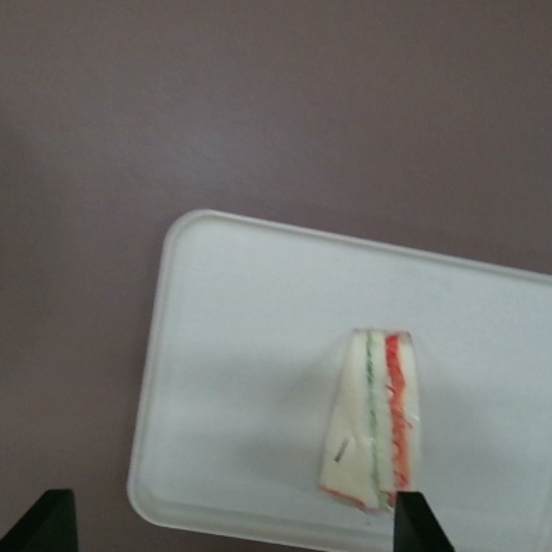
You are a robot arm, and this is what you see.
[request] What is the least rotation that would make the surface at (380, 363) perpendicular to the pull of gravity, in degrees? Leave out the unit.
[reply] 18
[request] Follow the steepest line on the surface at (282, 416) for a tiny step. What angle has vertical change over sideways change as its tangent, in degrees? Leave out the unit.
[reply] 0
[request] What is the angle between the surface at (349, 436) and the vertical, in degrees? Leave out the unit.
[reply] 57
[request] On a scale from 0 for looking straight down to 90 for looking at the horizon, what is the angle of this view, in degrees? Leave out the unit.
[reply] 3
